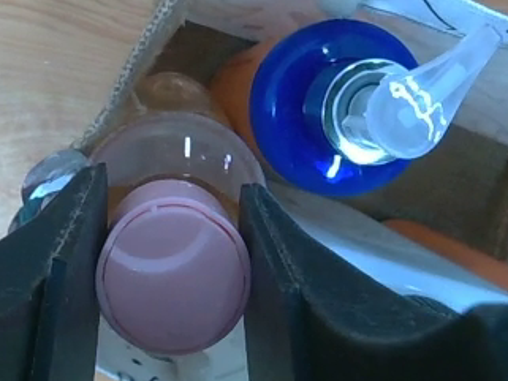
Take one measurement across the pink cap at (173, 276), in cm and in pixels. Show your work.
Real span ≈ 3.3 cm
Edge pixels: (173, 181), (173, 353)
Apparent span = 353 − 181 = 172 px
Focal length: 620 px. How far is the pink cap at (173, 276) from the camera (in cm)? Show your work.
Distance = focal length × real span ÷ apparent span = 620 × 3.3 ÷ 172 = 11.9 cm
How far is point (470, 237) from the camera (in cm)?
32.9
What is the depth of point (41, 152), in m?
0.316
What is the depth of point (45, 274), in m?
0.086
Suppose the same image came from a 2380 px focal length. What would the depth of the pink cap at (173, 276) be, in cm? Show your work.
Distance = focal length × real span ÷ apparent span = 2380 × 3.3 ÷ 172 = 45.7 cm
